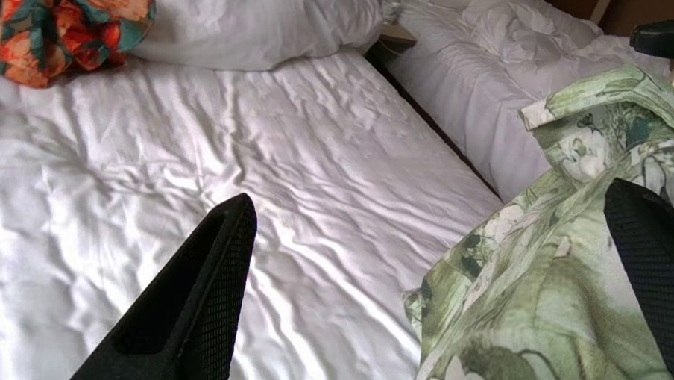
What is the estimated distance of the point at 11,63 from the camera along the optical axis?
0.73 m

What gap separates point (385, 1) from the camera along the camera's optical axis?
75.90 inches

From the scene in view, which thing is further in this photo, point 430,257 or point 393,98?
point 393,98

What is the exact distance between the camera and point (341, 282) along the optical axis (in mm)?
618

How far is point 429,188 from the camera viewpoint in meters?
0.86

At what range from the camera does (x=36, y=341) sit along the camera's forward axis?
445mm

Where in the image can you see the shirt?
[566, 367]

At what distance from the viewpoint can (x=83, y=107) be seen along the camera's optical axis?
2.465ft

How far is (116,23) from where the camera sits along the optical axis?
2.629 ft

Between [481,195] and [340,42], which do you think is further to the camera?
[340,42]

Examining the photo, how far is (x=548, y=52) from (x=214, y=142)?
1.35 m

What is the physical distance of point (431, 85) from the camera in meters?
1.83

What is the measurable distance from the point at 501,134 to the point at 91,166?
48.43 inches

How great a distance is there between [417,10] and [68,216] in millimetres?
1712

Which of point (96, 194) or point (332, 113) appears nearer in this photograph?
point (96, 194)

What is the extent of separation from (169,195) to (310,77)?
0.53 metres

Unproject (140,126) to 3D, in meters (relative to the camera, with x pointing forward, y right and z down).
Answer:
(0.757, -0.291, -0.093)

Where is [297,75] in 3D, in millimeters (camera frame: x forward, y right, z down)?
(1074, -81, -247)
